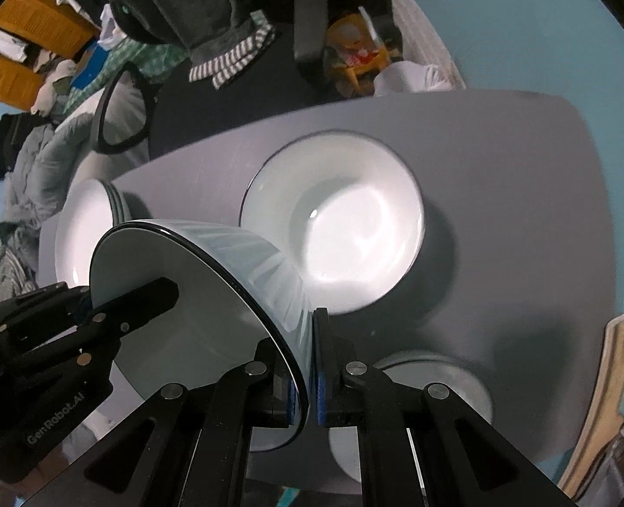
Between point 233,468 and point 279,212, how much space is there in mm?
166

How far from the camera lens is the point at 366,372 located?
0.080 metres

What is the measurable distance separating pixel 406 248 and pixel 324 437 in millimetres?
184

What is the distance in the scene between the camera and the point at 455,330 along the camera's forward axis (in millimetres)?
181

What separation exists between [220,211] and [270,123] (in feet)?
0.314

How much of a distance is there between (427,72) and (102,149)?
768mm

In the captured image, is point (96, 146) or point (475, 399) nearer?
point (475, 399)

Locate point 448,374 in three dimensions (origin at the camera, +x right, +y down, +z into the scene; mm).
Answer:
(79, 70, 130)

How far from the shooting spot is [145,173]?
0.892ft

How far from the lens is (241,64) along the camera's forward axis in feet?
1.605

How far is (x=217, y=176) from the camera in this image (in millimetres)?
241

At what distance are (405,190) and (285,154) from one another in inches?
3.10

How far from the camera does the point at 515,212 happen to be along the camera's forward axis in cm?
17.0

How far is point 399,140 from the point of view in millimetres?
198

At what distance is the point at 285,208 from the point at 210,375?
0.124 metres

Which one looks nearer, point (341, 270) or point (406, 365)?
point (406, 365)

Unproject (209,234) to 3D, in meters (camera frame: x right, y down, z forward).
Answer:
(-0.035, -0.007, 0.088)

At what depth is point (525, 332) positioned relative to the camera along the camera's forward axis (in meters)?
0.163

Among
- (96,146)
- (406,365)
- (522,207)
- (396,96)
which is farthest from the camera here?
(96,146)

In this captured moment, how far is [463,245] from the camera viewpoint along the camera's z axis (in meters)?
0.183

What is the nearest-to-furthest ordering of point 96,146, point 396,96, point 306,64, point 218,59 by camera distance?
point 396,96, point 306,64, point 96,146, point 218,59

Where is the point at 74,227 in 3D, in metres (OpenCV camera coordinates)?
(-0.344, -0.037, 0.275)
